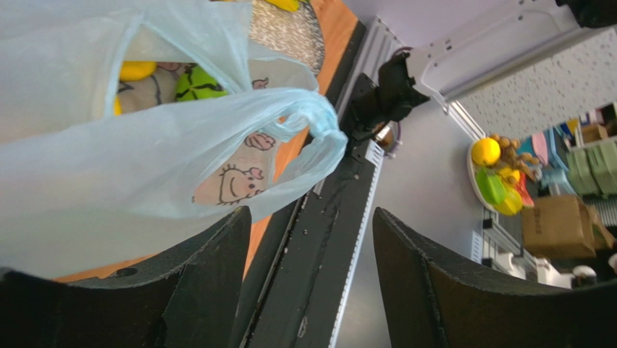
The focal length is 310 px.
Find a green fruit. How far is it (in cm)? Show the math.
Position in the image: (491, 186)
Opposite edges: (481, 167), (499, 203)
Span in the image = √((499 - 481)² + (203 - 167)²) = 40 px
Real span ≈ 9.9 cm
Depth = focal length × real span / span in the image = 310 × 9.9 / 40 = 76.7 cm
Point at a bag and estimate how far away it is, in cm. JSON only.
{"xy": [106, 175], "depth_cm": 16.8}
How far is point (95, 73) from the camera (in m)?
0.202
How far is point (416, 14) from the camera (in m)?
0.730
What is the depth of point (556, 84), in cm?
201.9
